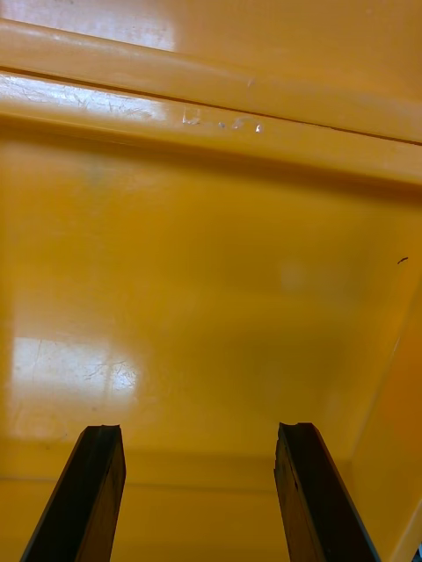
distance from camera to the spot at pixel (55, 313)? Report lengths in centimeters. 22.9
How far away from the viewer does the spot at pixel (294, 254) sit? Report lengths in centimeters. 22.4
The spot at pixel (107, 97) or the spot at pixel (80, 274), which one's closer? spot at pixel (107, 97)
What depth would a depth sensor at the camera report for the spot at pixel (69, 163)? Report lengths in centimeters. 19.7
